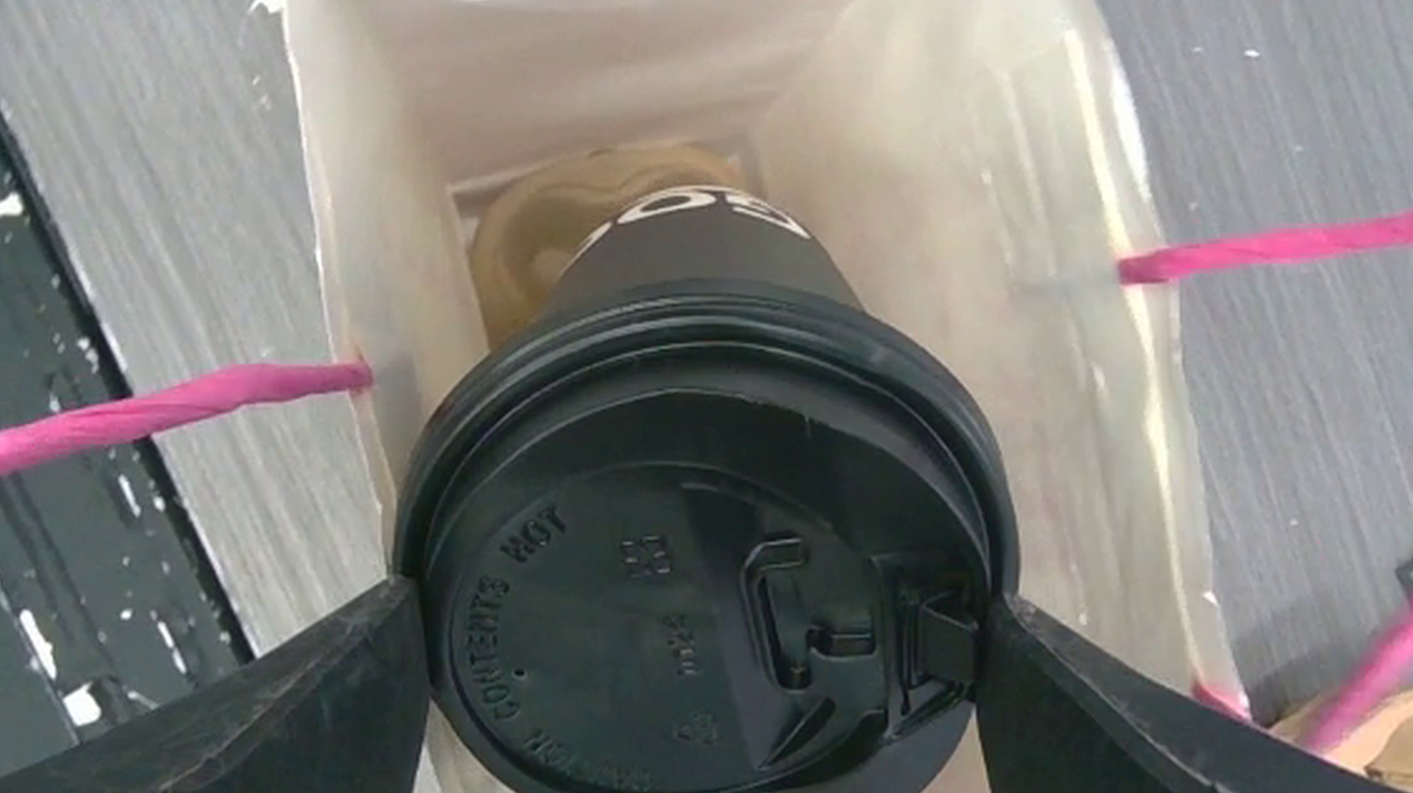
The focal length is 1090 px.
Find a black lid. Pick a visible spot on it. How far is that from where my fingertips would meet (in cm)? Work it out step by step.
Where the fingertips would meet: at (702, 609), depth ≈ 14.9 cm
Black lid: at (711, 553), depth ≈ 13.6 cm
Forward = object depth − fingertip depth = 13.6 − 14.9 = -1.3 cm
Right of the fingertips ≈ 0.1 cm
Down from the fingertips ≈ -0.9 cm
Distance = √(forward² + right² + down²) = √((-1.3)² + 0.1² + (-0.9)²) = 1.6 cm
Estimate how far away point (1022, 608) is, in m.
0.132
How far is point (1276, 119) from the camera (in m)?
0.495
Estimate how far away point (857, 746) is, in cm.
14.8
